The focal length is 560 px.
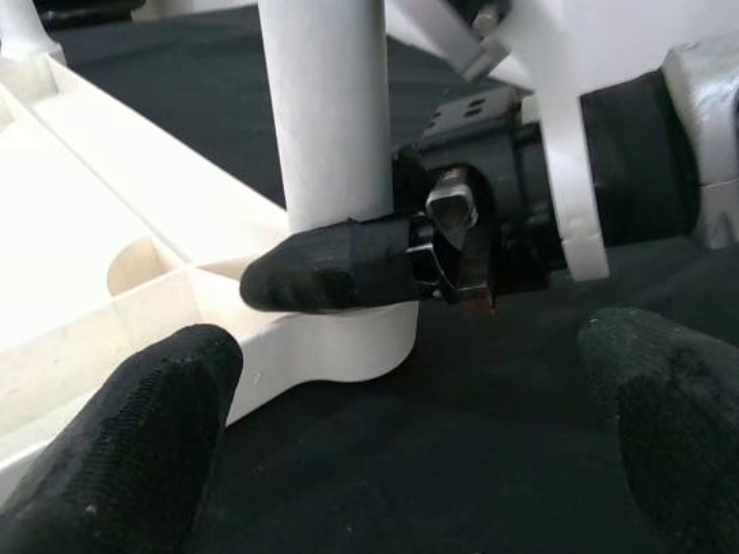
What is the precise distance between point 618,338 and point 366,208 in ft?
0.342

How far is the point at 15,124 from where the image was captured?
0.452 metres

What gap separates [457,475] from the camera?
20.2cm

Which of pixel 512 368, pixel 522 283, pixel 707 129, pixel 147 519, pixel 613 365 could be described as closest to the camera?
pixel 147 519

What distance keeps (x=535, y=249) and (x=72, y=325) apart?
0.503ft

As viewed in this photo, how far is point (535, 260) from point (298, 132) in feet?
0.267

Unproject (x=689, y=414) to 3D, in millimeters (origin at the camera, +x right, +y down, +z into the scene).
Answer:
(41, 18, 71)

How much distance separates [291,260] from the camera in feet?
0.593

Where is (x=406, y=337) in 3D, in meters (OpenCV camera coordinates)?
(0.015, 0.024, 0.225)

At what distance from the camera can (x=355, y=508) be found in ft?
0.631

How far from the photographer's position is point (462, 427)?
0.717 ft

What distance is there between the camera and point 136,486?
6.5 centimetres

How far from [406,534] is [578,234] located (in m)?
0.112

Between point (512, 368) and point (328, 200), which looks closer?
point (328, 200)

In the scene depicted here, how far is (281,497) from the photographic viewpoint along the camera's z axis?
7.68 inches

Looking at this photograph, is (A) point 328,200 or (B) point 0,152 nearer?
(A) point 328,200

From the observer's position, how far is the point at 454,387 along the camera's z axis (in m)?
0.234

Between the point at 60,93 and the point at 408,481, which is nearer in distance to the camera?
the point at 408,481

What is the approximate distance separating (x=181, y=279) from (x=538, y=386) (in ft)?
0.489

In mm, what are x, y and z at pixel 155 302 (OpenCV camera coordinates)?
(-77, 9, 201)

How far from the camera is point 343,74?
0.158 meters

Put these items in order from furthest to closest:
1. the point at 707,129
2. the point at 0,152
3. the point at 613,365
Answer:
the point at 0,152, the point at 707,129, the point at 613,365

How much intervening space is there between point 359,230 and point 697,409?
117 millimetres
